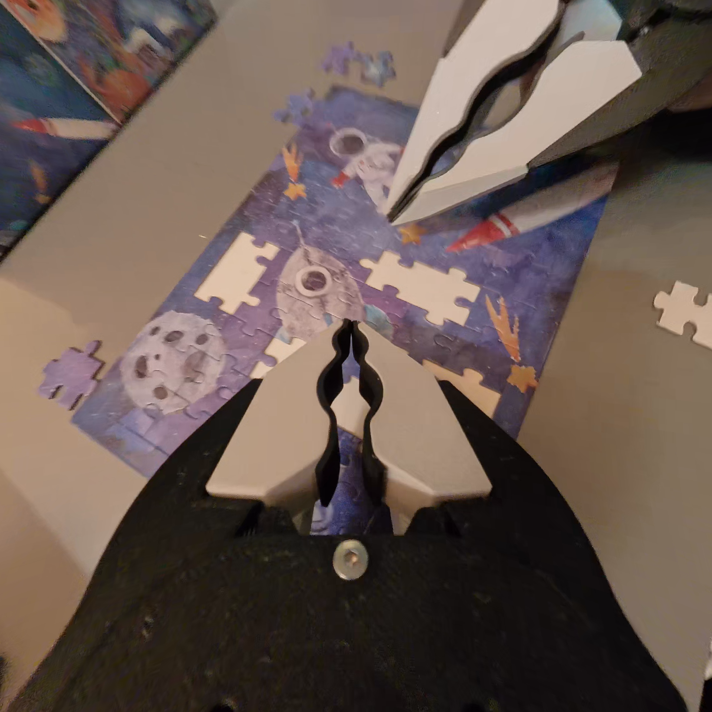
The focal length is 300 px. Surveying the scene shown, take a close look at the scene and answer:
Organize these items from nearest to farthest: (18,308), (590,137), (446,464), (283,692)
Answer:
(283,692), (446,464), (590,137), (18,308)

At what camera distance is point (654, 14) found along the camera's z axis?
102 mm

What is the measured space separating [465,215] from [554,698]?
0.683ft

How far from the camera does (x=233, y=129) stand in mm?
235

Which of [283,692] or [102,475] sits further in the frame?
[102,475]

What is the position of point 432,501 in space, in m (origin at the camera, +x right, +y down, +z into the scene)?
(0.016, 0.031, 0.064)

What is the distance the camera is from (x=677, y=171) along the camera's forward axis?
0.19m

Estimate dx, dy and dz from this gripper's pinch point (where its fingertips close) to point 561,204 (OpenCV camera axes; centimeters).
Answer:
(12.9, -8.1, 3.5)

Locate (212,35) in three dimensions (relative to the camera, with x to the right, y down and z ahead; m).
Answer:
(-0.133, -0.297, 0.277)

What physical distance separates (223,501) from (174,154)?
0.28 m

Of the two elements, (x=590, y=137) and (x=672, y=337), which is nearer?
(x=590, y=137)

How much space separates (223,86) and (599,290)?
325mm

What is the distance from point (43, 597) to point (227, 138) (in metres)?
0.30

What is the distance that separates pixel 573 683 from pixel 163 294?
9.00 inches

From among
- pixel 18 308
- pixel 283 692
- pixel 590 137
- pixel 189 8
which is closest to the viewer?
pixel 283 692

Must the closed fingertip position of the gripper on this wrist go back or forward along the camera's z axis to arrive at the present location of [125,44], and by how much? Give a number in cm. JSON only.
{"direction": "forward", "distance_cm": 8.2}

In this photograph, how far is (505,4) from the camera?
0.11 m

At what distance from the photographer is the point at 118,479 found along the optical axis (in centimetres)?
15.5

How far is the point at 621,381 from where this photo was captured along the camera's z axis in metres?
0.15

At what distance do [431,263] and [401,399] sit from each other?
120 millimetres

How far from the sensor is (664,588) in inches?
4.87

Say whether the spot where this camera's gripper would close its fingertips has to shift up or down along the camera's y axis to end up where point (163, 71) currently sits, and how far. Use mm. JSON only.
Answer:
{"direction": "up", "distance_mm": 230}

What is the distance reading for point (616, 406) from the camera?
148mm

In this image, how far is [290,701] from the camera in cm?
3.7

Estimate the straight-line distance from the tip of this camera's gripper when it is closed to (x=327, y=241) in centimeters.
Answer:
7.4

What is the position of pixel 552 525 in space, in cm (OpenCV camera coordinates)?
(3.9, 3.3, 5.9)

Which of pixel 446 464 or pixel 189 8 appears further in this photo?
pixel 189 8
